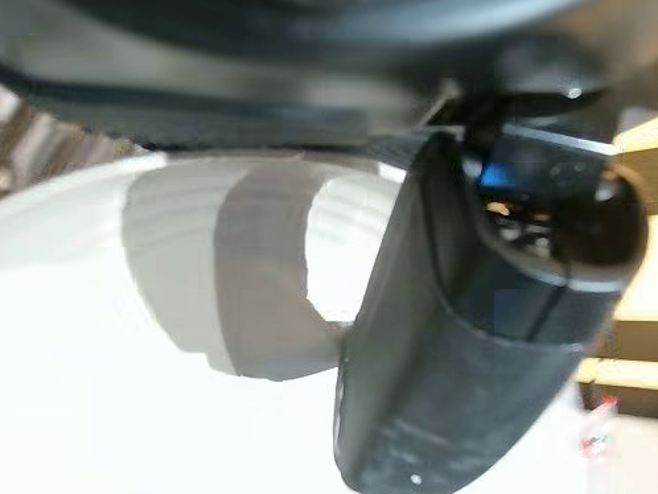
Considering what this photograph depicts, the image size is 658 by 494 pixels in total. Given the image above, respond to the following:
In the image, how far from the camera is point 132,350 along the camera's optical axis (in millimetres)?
129

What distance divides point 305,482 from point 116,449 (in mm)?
69

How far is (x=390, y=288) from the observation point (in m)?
0.068

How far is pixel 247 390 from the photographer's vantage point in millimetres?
138

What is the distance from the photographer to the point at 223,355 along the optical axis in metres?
0.134

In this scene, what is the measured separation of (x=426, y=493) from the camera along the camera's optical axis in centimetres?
8.3

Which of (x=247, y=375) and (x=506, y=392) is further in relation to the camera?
(x=247, y=375)

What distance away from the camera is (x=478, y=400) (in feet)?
0.209

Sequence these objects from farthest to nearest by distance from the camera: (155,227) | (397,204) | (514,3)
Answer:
1. (155,227)
2. (397,204)
3. (514,3)

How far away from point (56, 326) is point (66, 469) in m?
0.052

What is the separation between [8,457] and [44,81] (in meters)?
0.128

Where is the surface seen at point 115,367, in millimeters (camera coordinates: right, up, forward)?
(-69, -39, 129)

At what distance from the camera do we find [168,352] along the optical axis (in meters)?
0.131

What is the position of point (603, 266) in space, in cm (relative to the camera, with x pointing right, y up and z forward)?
(3.5, -0.3, 5.0)

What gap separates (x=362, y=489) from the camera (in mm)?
88

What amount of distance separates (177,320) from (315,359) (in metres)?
0.047

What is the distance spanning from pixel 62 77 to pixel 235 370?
0.101 metres

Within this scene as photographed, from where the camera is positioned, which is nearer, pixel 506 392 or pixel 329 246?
pixel 506 392

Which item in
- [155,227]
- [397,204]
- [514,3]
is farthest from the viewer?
[155,227]

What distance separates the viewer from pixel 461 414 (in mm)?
66

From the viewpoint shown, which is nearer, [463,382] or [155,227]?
[463,382]

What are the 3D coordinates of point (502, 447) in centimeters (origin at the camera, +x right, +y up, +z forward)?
(3.3, -3.8, 7.1)

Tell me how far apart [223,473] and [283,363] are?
5.1cm
